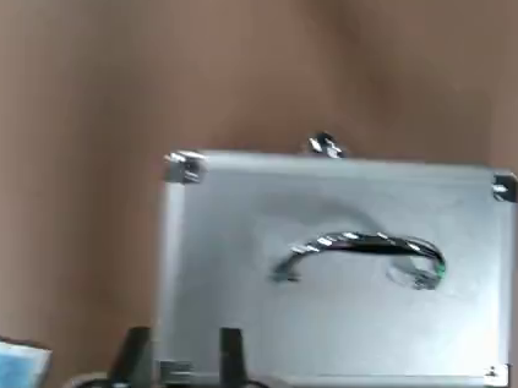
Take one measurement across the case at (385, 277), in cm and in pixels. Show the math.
Physical span ≈ 23.6 cm
Endpoints: (162, 267), (511, 283)
Apparent span = sqrt((511 - 162)^2 + (283 - 267)^2) = 349 px
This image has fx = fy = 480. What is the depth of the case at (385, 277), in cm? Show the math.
Distance from the camera = focal length * physical span / apparent span = 480 * 23.6 / 349 = 32.5 cm
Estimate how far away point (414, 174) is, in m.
0.317
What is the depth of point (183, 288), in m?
0.302
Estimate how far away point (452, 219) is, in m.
0.318
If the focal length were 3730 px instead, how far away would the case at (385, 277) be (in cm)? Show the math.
Distance from the camera = focal length * physical span / apparent span = 3730 * 23.6 / 349 = 252.2 cm
